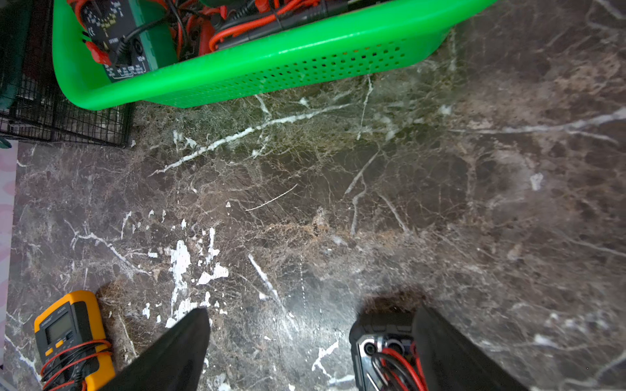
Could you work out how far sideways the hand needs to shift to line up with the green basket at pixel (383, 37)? Right: 1.3 inches.
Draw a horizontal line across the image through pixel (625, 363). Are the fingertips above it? Yes.
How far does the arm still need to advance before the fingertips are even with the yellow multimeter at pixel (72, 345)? Approximately 4.2 inches.
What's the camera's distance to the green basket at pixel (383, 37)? Approximately 3.9 inches.
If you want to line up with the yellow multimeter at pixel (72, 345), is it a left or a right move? Left.
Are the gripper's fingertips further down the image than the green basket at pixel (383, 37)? Yes.
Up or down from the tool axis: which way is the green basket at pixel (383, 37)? Up.
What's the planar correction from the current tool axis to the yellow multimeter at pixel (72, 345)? Left: 12.2 inches / down: 7.9 inches.
